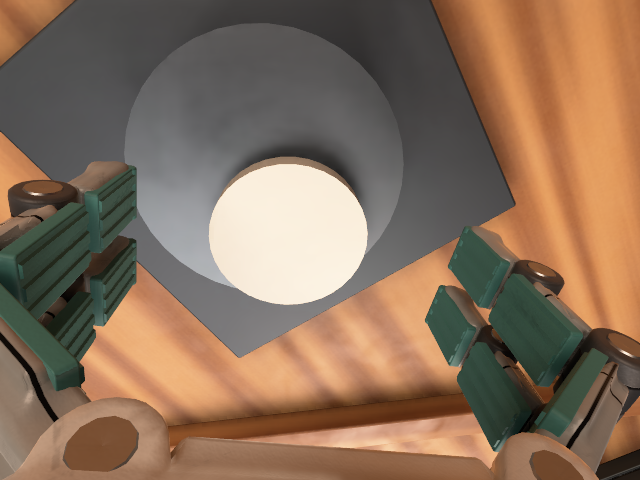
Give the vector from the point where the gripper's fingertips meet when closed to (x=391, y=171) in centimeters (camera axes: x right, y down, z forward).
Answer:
(4.2, -3.8, 3.5)

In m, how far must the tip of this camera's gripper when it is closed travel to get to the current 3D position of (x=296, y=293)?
0.055

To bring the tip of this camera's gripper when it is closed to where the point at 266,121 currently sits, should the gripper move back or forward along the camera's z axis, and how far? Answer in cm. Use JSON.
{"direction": "forward", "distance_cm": 2.0}

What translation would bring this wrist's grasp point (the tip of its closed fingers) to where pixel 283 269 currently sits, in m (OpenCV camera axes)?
(-0.010, 0.010, 0.042)

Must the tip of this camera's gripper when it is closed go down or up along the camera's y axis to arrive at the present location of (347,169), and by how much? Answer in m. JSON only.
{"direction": "up", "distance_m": 0.039}

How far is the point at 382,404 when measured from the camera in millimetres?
339

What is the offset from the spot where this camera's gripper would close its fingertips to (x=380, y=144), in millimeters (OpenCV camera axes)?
(36, -49, 29)

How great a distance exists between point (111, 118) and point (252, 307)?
0.141m

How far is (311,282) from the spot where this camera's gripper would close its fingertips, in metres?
0.050

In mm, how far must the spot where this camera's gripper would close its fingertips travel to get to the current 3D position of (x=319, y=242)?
38

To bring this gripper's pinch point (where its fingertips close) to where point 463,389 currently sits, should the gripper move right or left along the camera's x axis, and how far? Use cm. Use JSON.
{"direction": "right", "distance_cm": 5.8}

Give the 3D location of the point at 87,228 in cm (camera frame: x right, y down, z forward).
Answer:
(-6.6, -0.3, 10.8)

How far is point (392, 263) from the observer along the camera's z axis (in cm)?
25.3

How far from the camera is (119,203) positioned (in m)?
0.119

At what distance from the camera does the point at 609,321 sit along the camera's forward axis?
31.5cm

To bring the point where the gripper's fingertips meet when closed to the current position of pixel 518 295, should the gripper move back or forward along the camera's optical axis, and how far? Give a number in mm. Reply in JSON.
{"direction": "back", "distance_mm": 36}

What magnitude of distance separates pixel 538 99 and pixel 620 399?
198mm

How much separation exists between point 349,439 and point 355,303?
0.428ft

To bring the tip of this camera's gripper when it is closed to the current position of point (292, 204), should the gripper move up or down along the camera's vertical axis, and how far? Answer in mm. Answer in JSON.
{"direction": "up", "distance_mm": 21}

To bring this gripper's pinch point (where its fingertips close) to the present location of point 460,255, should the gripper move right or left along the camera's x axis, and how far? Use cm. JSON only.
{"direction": "right", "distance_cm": 6.2}
